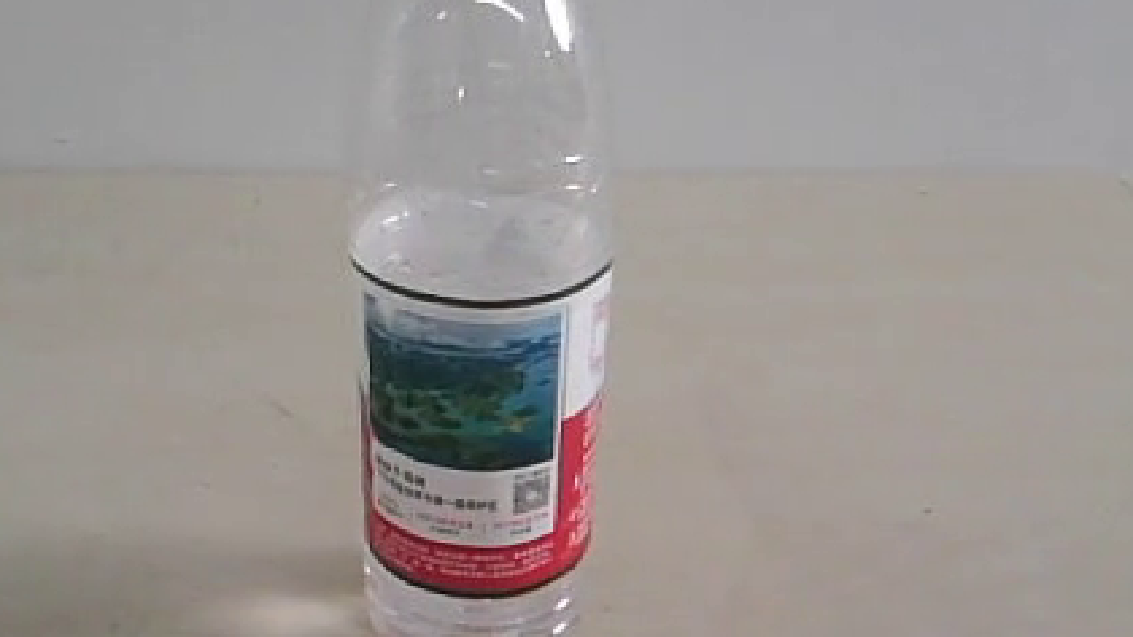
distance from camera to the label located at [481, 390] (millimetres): 317
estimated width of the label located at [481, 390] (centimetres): 6
